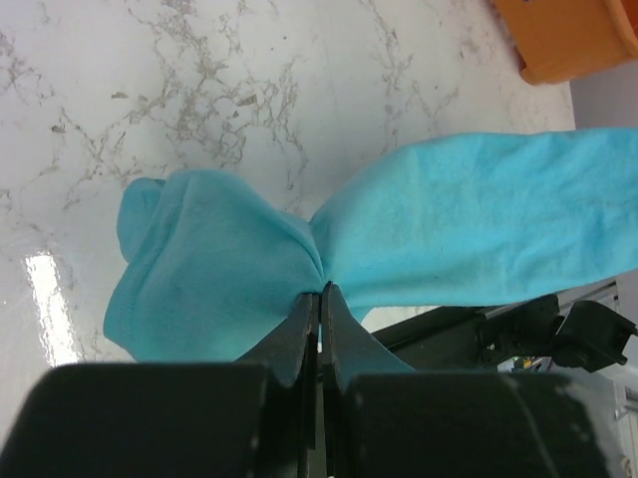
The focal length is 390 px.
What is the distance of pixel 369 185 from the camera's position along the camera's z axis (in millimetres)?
208

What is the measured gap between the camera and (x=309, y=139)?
0.46m

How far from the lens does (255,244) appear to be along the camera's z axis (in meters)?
0.17

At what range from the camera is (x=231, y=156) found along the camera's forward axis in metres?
0.42

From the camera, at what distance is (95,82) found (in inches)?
14.14

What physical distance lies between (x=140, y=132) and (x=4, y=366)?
0.772 ft

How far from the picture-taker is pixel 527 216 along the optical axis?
25.8 centimetres

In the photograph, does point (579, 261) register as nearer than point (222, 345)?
No

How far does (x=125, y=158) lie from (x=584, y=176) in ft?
1.26

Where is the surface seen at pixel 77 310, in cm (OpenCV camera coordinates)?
(-22.4, 6.3, 35.1)

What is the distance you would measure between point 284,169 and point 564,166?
281mm

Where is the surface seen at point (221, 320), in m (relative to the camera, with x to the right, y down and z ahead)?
(-0.044, 0.034, 0.166)

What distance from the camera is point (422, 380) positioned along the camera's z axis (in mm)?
33

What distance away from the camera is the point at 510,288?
25.9 cm

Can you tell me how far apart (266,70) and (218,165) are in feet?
0.41

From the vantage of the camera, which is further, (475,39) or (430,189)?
(475,39)

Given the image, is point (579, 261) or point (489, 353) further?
point (489, 353)
